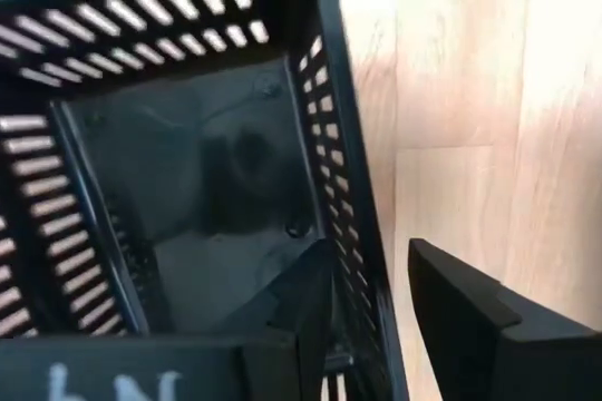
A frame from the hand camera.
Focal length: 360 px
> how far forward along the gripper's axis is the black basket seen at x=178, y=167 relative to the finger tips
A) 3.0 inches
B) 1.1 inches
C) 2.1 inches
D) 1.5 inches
D
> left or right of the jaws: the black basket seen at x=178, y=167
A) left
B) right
A
